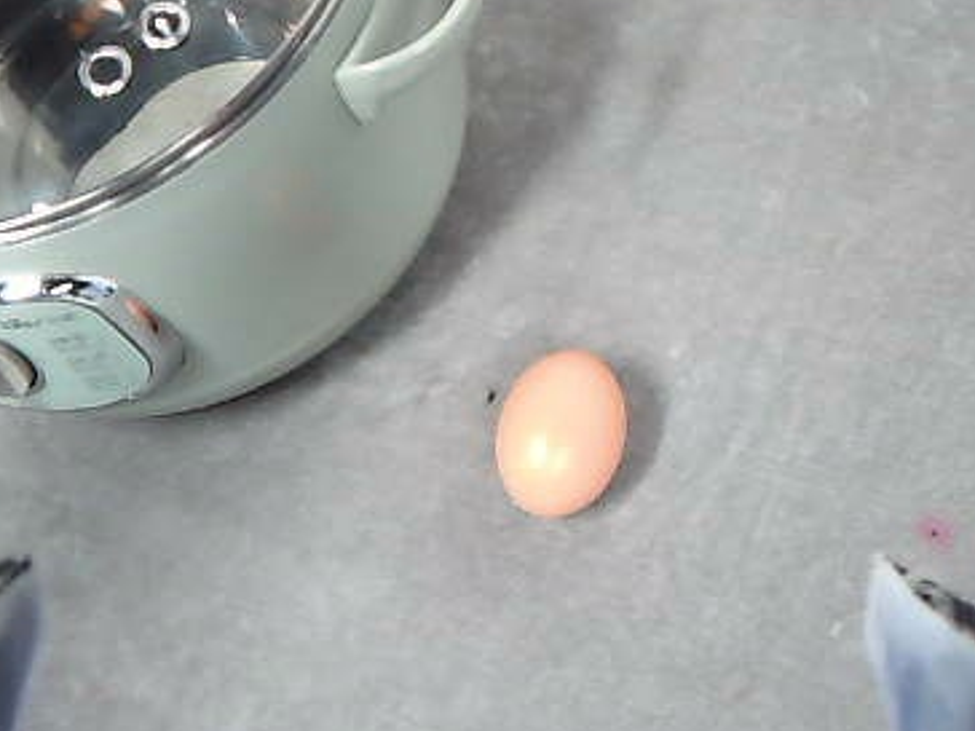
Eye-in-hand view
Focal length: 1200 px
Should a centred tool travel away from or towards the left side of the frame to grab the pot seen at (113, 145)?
Towards.
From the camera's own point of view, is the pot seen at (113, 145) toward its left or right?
Left.
